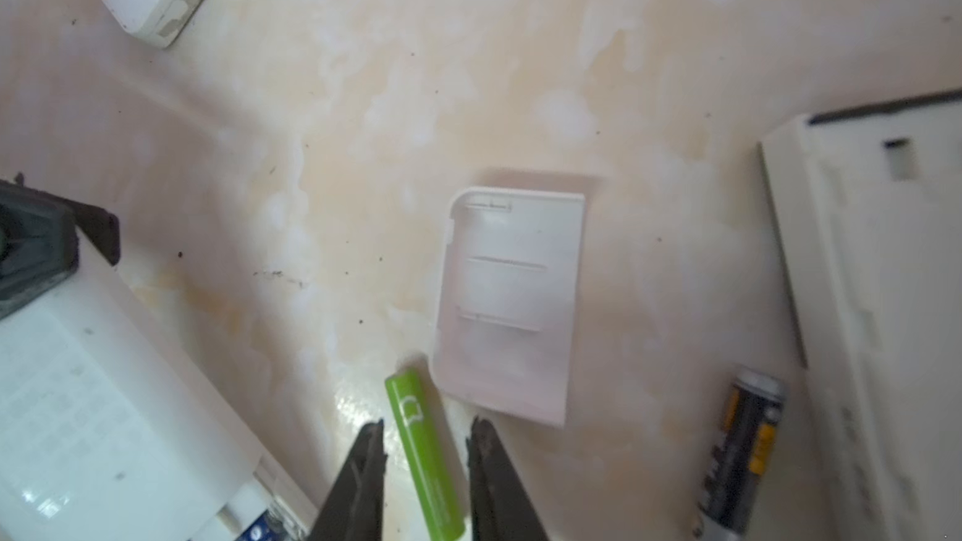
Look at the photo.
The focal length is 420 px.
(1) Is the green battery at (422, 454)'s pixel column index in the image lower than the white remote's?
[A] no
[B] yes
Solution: [A] no
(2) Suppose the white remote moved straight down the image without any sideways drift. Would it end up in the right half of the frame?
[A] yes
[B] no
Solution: [B] no
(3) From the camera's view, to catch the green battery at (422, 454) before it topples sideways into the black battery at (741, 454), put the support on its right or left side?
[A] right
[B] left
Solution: [A] right
